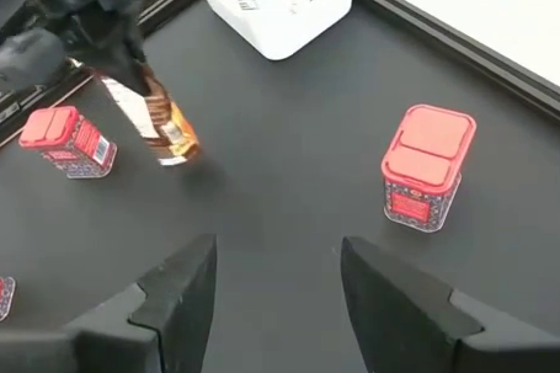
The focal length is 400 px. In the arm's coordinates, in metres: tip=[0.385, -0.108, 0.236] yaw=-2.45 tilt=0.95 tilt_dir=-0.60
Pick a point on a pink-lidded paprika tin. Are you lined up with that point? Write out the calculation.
Pink-lidded paprika tin: at (435, 134)
Going straight down, the gripper lands at: (375, 356)
Error right in the picture: about 0.070 m
Error up in the picture: about 0.130 m
Picture right, in the arm's axes = (cos(yaw), sin(yaw)) = (cos(-2.45), sin(-2.45)) = (-0.770, -0.638)
Picture up, in the arm's axes = (-sin(yaw), cos(yaw)) = (0.638, -0.770)
Move = error right * picture right + error up * picture up = 0.070 * (-0.770, -0.638) + 0.130 * (0.638, -0.770) = (0.029, -0.145) m
New position = tip + move = (0.385, -0.108) + (0.029, -0.145) = (0.414, -0.253) m
Distance to move = sqrt(0.029^2 + (-0.145)^2) = 0.148 m
Lined up (within 0.02 m)? 0.148 >= 0.02, so no
